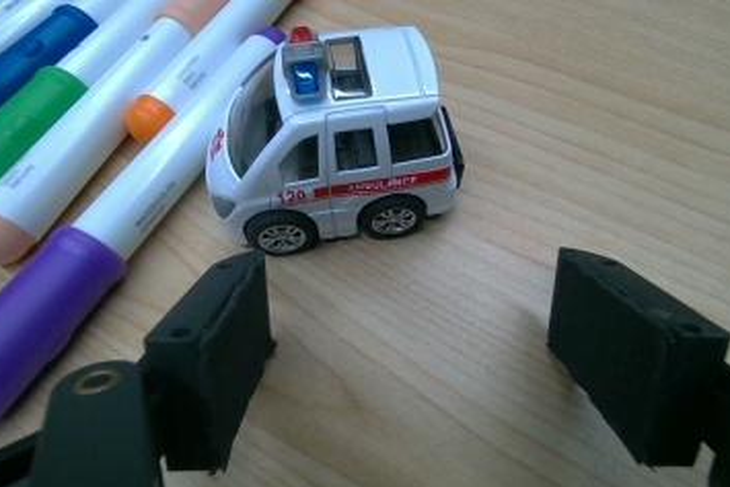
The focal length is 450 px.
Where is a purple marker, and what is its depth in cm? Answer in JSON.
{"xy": [91, 255], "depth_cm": 9.8}
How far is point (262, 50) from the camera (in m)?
0.133
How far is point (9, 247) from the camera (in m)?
0.105
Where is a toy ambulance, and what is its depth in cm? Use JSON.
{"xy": [338, 132], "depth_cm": 8.8}
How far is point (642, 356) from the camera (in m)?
0.064
